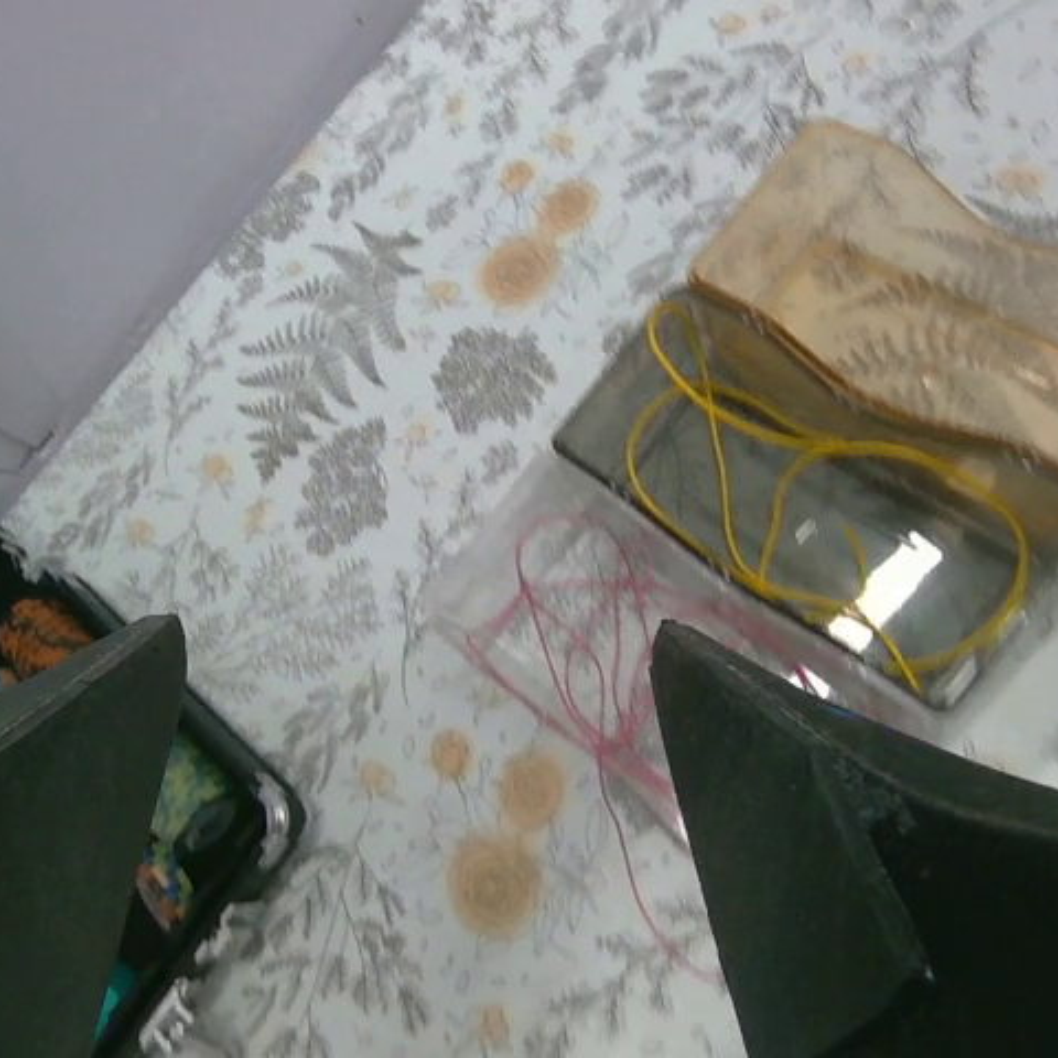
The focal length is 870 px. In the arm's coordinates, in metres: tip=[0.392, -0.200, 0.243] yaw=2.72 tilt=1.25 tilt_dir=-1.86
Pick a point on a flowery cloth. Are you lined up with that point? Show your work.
Flowery cloth: pixel (391, 336)
Spot straight below the gripper: (638, 760)
Offset right in the picture ≈ -0.110 m
Offset up in the picture ≈ 0.221 m
Picture right, in the arm's axes = (cos(yaw), sin(yaw)) = (cos(2.72), sin(2.72)) = (-0.912, 0.409)
Picture up, in the arm's axes = (-sin(yaw), cos(yaw)) = (-0.409, -0.912)
Move = offset right * picture right + offset up * picture up = -0.110 * (-0.912, 0.409) + 0.221 * (-0.409, -0.912) = (0.010, -0.247) m
Goal = tip + move = (0.392, -0.200) + (0.010, -0.247) = (0.402, -0.447) m
Length of the move = sqrt(0.010^2 + (-0.247)^2) = 0.247 m
Lined up (within 0.02 m)? 0.247 >= 0.02, so no
